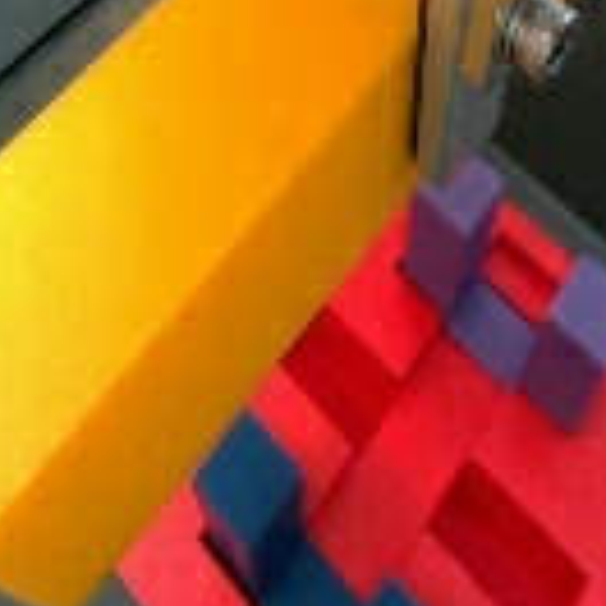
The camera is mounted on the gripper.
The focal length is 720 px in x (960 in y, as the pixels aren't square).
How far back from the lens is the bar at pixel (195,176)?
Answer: about 103 mm
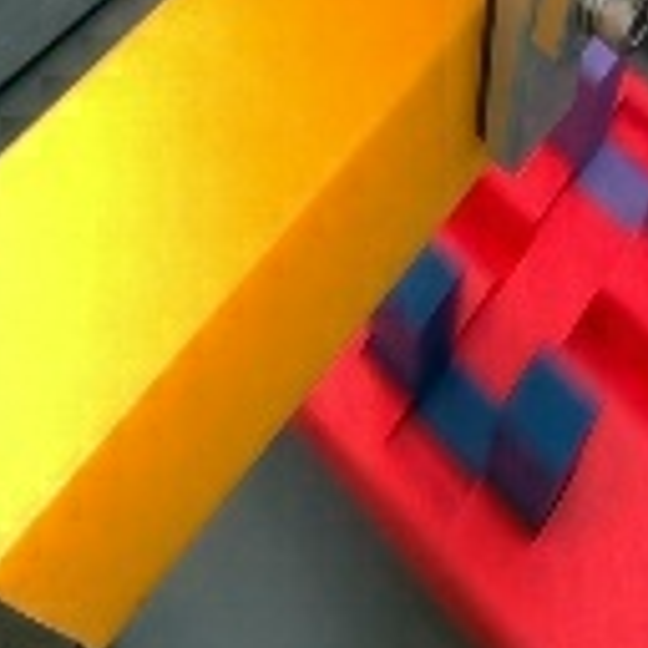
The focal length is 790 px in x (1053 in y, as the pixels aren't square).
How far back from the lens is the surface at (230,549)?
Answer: about 413 mm
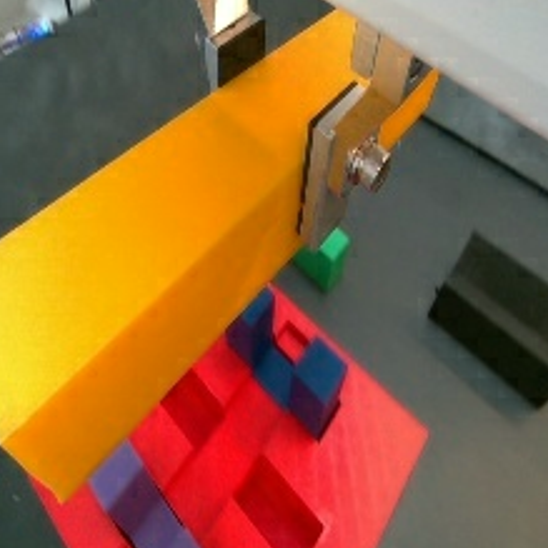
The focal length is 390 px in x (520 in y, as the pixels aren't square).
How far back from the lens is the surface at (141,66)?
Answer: about 442 mm
